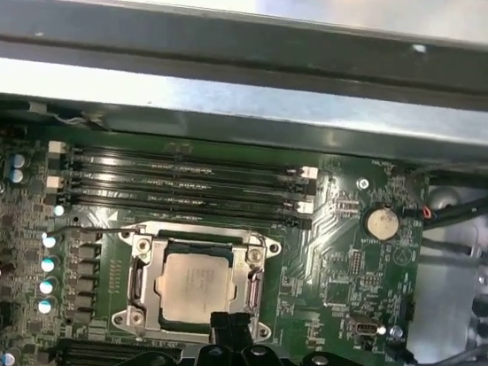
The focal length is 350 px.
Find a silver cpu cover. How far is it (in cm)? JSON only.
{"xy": [184, 277], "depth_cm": 21.5}
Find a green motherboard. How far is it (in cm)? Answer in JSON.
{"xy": [23, 184], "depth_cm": 21.7}
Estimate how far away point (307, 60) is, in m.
0.069
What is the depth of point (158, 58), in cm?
6.9
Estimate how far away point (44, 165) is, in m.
0.217
